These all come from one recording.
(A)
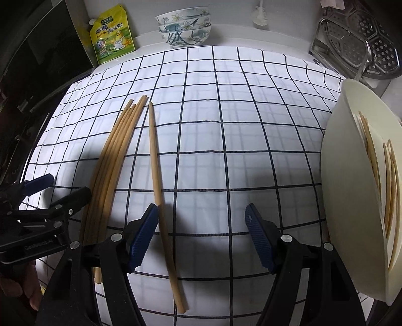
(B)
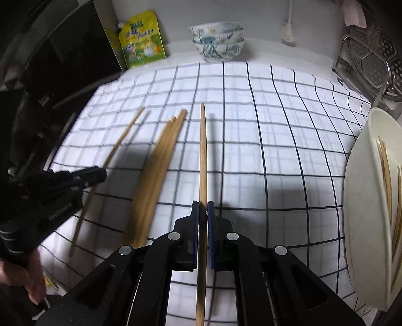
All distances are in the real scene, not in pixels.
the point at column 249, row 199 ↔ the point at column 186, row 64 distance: 28.3 centimetres.
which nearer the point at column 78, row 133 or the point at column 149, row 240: The point at column 149, row 240.
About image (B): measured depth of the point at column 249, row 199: 14.6 centimetres.
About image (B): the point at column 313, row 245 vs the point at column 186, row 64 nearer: The point at column 313, row 245.
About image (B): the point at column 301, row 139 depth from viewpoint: 17.1 centimetres.
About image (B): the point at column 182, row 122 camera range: 20.2 centimetres.
